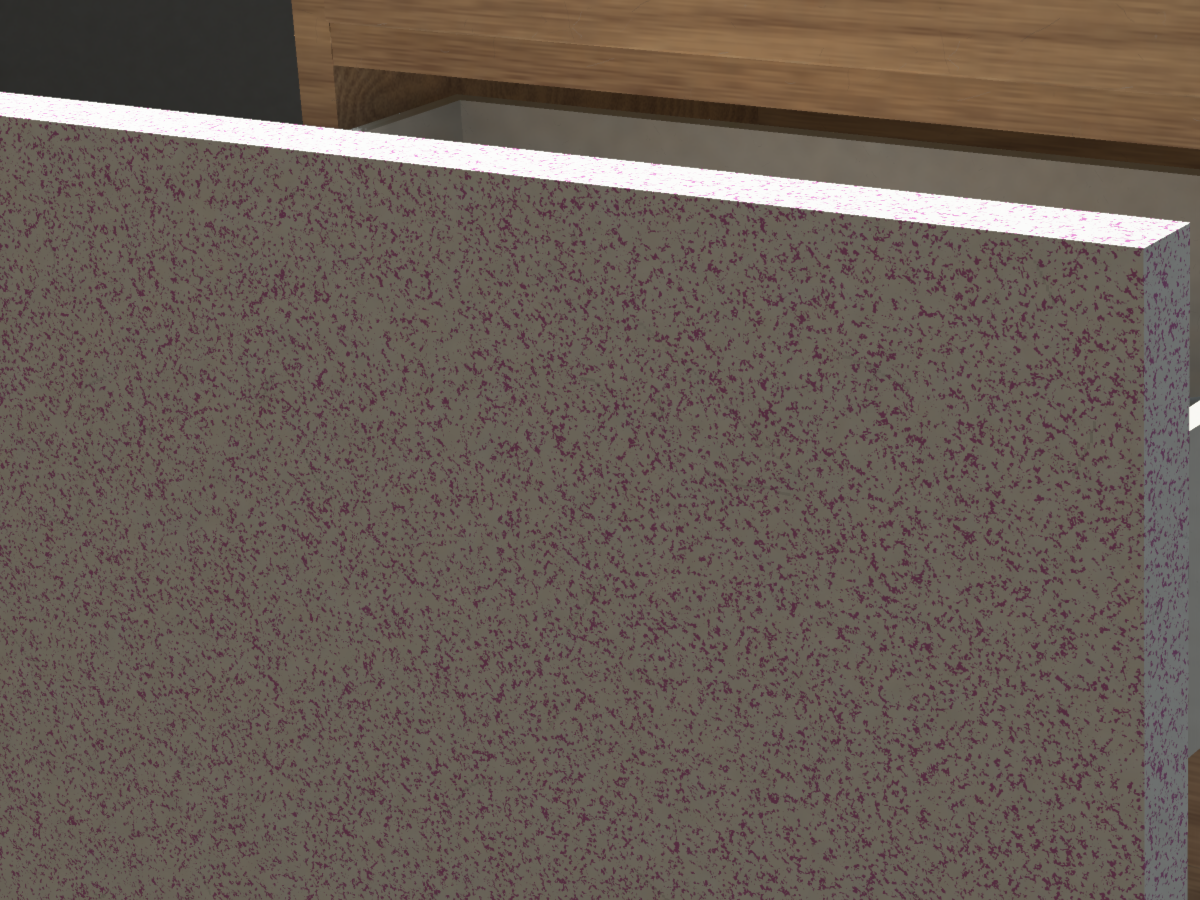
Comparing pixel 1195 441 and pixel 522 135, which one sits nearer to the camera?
pixel 1195 441

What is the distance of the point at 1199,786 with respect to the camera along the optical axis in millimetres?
974

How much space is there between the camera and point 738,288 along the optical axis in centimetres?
62.2

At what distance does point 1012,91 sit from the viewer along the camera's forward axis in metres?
0.953

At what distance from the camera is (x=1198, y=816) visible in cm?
97.8

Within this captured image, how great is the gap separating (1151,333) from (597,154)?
0.566 metres

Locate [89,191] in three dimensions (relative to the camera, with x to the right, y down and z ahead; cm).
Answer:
(-12.3, -6.2, 72.7)

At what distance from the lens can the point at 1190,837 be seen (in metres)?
0.982

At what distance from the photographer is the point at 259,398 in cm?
71.4

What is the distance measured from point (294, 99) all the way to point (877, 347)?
3.948 metres

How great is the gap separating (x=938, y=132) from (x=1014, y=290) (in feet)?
2.398

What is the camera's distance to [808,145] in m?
1.064

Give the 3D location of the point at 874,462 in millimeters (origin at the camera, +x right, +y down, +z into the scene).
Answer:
(56, 3, 615)

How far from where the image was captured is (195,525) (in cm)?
74.1

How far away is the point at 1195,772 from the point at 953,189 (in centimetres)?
21.5

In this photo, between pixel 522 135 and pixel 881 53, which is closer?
pixel 881 53

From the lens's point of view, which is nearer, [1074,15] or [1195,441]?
[1195,441]

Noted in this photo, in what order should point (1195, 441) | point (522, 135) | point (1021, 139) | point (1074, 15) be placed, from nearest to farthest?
point (1195, 441)
point (1074, 15)
point (522, 135)
point (1021, 139)

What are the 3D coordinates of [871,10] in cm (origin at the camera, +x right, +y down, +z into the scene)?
(8.6, -14.0, 96.0)

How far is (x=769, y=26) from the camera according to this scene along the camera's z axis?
0.985 meters

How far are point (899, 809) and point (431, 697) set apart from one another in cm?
12.7

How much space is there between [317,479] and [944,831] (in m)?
0.175

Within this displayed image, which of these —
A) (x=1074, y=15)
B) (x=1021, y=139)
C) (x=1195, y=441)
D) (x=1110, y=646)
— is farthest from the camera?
(x=1021, y=139)
